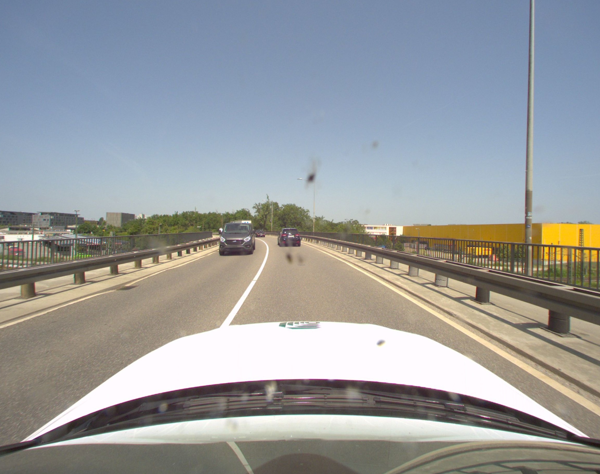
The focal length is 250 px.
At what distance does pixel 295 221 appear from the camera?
213 feet

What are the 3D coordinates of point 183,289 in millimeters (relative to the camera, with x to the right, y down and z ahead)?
(-3027, 1349, 6522)

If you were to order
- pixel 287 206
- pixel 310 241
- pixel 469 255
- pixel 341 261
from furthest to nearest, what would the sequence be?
pixel 287 206 → pixel 310 241 → pixel 341 261 → pixel 469 255

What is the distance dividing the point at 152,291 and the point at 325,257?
8.40 metres

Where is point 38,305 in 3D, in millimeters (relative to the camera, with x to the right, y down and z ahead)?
(-5265, 1362, 5031)

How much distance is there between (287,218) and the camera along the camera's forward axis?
64.5m

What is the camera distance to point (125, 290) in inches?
258

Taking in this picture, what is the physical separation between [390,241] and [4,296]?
50.6 ft

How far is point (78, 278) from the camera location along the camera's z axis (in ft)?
22.0

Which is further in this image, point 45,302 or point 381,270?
point 381,270

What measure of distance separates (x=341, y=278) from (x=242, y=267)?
4.45 metres

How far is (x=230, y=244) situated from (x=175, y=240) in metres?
7.25

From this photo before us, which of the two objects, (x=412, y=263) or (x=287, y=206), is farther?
(x=287, y=206)

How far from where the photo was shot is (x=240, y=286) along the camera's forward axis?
6.76 meters

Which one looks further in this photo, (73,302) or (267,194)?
(267,194)

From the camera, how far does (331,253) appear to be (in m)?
15.0

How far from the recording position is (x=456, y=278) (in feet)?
16.7

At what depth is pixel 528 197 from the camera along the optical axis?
23.1 ft

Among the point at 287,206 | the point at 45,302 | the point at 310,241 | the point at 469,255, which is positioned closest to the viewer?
the point at 45,302

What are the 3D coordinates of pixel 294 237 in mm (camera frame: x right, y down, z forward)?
(-441, -2, 20399)

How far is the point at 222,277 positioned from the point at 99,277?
144 inches

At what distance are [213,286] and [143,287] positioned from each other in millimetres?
1993

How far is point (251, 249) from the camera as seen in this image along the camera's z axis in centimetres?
1612
